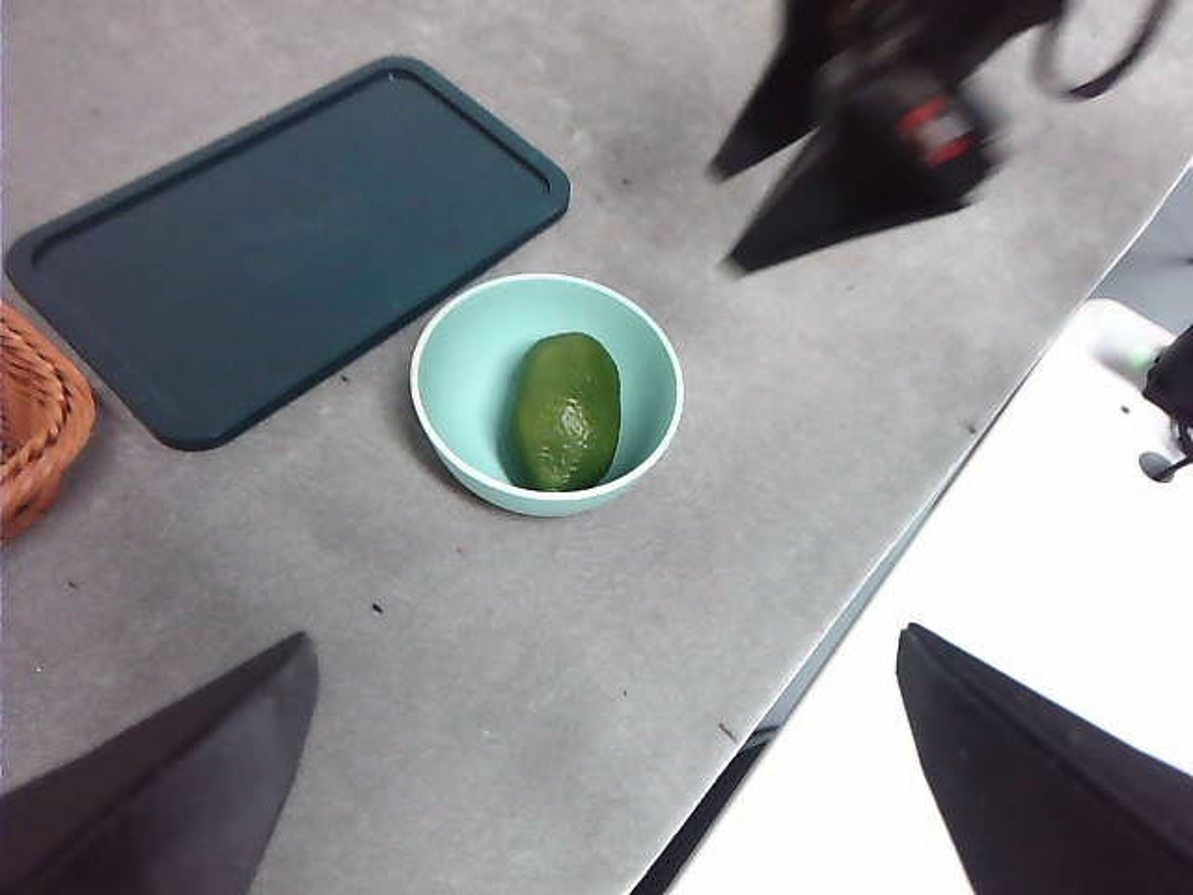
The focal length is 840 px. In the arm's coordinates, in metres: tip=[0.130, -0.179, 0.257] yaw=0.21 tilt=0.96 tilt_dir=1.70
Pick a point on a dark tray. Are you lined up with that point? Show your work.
Dark tray: at (282, 245)
Spot straight below the gripper: (549, 889)
Gap right in the picture ≈ -0.155 m
Gap up in the picture ≈ 0.307 m
Picture right, in the arm's axes = (cos(yaw), sin(yaw)) = (cos(0.21), sin(0.21)) = (0.978, 0.208)
Picture up, in the arm's axes = (-sin(yaw), cos(yaw)) = (-0.208, 0.978)
Move = gap right × picture right + gap up × picture up = -0.155 × (0.978, 0.208) + 0.307 × (-0.208, 0.978) = (-0.215, 0.268) m
Target = tip + move = (0.130, -0.179) + (-0.215, 0.268) = (-0.085, 0.089) m
Distance to move = √((-0.215)² + 0.268²) = 0.344 m
Lined up (within 0.02 m)? 0.344 ≥ 0.02, so no
